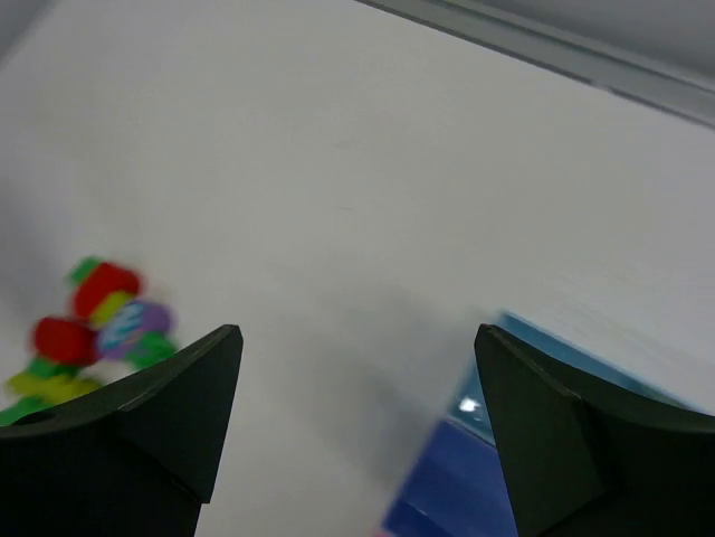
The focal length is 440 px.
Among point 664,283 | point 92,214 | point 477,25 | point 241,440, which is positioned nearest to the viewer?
point 664,283

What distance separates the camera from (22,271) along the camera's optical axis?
506 mm

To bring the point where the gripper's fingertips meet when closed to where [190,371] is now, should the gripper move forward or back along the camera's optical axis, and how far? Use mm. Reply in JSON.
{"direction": "back", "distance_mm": 44}

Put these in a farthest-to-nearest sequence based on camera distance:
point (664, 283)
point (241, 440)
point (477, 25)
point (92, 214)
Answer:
point (92, 214) → point (477, 25) → point (241, 440) → point (664, 283)

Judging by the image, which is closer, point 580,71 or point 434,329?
point 434,329

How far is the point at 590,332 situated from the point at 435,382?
121 mm

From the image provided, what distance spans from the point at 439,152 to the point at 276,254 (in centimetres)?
18.0

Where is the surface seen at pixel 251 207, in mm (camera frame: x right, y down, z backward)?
(-115, -67, -445)

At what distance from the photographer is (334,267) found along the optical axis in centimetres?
39.8

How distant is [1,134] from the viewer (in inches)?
23.63

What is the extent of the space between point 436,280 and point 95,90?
20.78 inches

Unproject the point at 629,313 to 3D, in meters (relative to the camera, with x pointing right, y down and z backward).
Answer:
(0.195, 0.029, -0.321)

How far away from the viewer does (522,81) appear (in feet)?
1.335

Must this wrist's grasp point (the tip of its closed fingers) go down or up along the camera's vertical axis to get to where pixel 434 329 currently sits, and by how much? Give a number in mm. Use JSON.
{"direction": "down", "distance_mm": 23}

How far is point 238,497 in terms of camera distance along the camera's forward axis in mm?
357

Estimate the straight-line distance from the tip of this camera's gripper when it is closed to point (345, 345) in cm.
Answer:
22.8

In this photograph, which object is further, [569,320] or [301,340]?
[301,340]

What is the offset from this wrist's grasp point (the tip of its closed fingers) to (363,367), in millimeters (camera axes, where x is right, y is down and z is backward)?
(1, 55, -214)

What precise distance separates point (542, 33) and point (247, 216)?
347mm

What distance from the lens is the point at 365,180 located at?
1.372 feet

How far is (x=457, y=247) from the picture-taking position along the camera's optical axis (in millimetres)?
373

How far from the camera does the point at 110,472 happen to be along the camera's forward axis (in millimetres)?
71

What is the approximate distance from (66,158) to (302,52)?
32.8 cm

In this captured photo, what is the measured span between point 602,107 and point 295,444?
1.270ft

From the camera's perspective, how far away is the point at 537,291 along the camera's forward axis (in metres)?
0.344

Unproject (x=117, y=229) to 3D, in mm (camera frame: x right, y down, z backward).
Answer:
(-276, -49, -486)

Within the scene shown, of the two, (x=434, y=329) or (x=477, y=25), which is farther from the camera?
(x=477, y=25)
